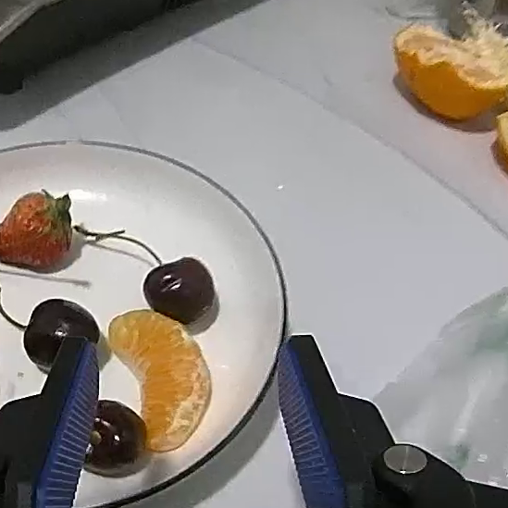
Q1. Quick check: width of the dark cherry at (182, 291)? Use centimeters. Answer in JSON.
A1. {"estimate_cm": 2.7}

